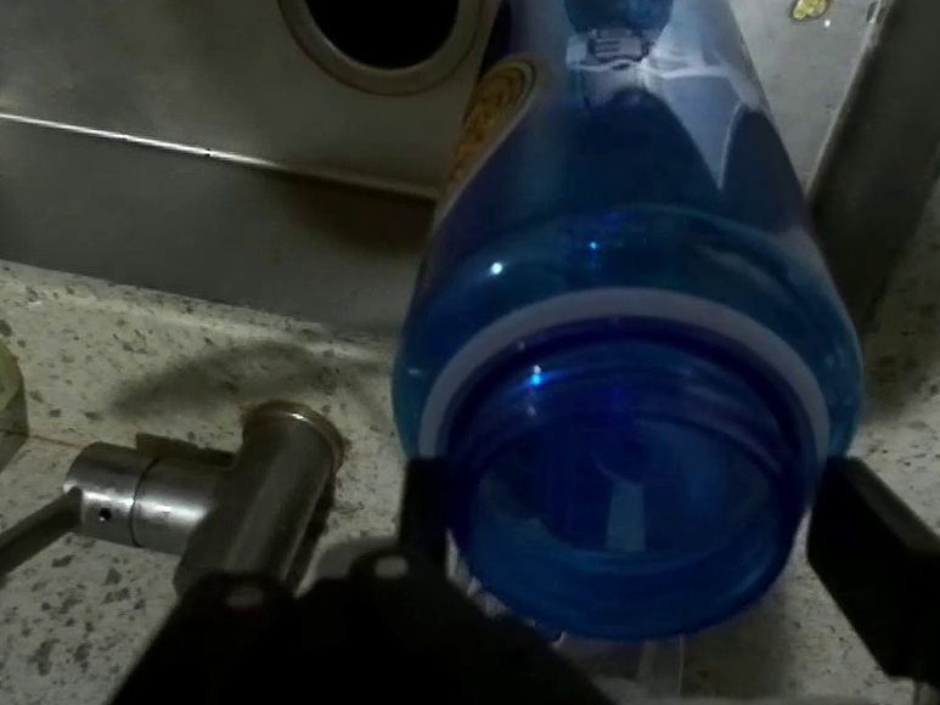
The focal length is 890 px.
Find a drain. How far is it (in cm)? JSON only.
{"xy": [384, 18], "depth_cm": 48.9}
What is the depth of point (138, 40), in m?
0.524
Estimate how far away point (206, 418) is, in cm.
49.8
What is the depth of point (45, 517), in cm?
40.9
